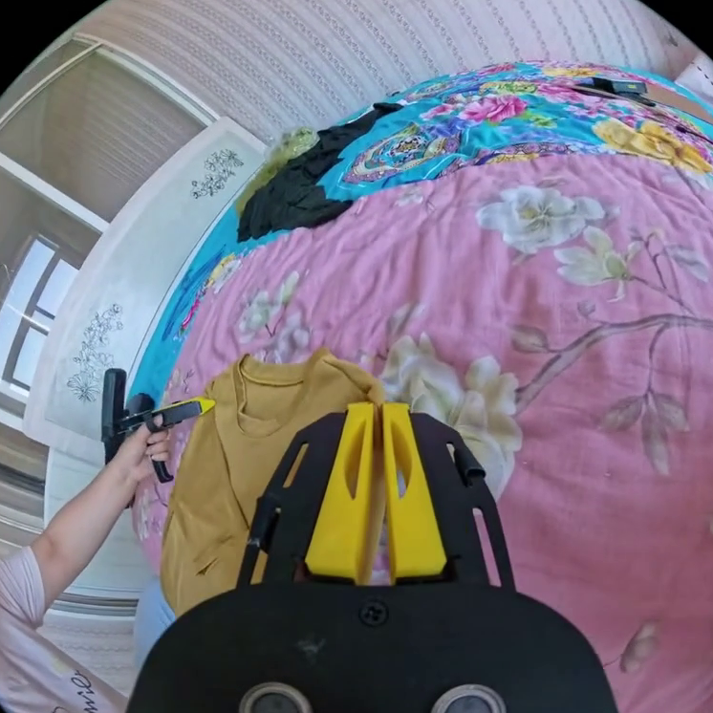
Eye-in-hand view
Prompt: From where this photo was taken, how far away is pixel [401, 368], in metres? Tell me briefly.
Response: Pixel [401, 368] appears at a camera distance of 0.279m.

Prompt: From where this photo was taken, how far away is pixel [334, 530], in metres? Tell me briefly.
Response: Pixel [334, 530] appears at a camera distance of 0.060m.

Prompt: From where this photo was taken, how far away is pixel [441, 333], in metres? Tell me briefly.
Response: Pixel [441, 333] appears at a camera distance of 0.267m.

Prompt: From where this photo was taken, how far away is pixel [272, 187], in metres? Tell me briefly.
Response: Pixel [272, 187] appears at a camera distance of 0.889m.

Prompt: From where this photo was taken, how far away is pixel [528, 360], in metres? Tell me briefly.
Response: Pixel [528, 360] appears at a camera distance of 0.204m.

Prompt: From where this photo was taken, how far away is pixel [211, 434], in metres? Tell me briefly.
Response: Pixel [211, 434] appears at a camera distance of 0.432m.

